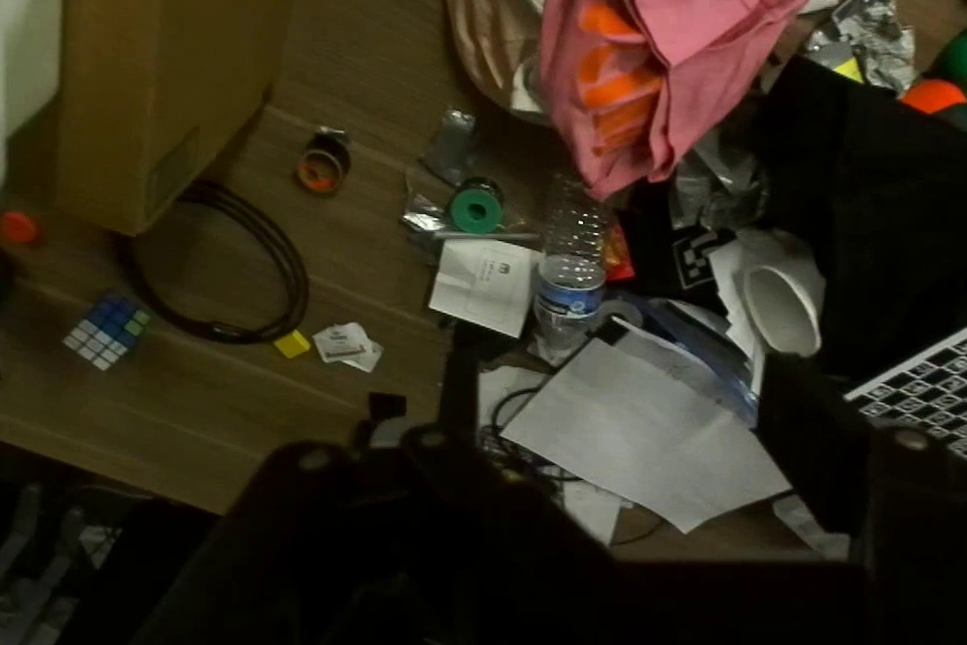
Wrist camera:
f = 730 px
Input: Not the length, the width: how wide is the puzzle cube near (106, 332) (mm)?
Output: 82 mm.
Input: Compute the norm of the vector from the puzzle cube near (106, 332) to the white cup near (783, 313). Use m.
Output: 0.711 m.
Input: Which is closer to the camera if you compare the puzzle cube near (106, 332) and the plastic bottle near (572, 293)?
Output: The plastic bottle.
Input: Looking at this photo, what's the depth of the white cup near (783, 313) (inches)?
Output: 25.6 in.
